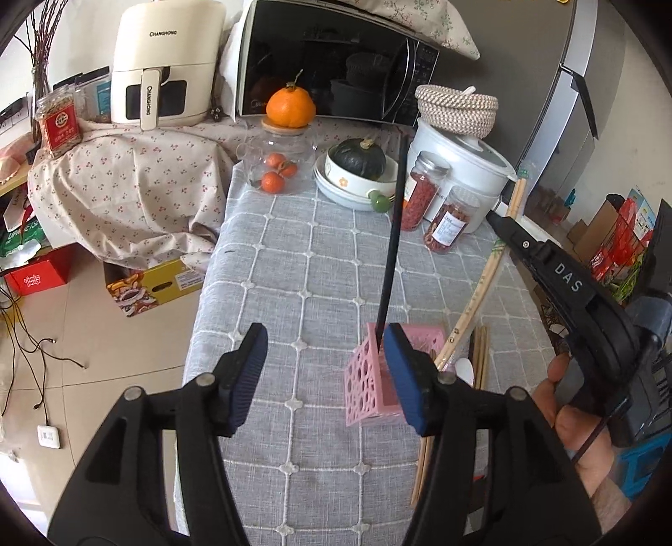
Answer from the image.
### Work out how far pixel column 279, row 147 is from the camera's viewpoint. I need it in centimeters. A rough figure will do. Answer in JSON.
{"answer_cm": 41}

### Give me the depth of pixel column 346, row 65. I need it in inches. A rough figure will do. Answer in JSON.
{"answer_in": 16}

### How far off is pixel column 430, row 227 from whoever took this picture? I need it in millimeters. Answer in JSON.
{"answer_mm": 439}

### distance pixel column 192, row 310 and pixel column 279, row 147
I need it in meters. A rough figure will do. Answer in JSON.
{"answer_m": 0.46}

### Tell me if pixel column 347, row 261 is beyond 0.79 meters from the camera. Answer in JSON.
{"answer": false}

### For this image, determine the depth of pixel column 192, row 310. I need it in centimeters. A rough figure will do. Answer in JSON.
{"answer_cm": 60}

